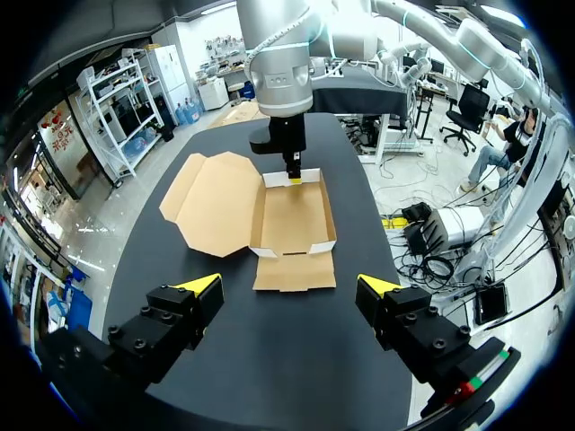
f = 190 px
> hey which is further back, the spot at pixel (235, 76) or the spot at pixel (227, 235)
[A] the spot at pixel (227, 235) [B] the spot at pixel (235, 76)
B
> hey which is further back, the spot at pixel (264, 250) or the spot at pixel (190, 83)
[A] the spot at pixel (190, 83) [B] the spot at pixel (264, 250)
A
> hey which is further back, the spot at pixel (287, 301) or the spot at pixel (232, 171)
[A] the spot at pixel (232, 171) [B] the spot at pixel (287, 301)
A
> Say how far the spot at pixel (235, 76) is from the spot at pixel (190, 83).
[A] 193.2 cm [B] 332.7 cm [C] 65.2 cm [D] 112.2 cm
D
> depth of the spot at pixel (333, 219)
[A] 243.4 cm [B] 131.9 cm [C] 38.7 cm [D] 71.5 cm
C
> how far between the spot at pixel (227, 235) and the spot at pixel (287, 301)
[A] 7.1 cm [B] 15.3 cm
B
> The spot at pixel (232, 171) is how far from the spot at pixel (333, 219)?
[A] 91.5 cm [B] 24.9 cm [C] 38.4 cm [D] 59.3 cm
B
